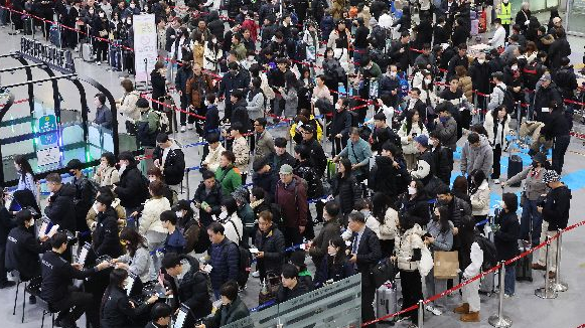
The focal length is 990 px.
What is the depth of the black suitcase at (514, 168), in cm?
1568.8
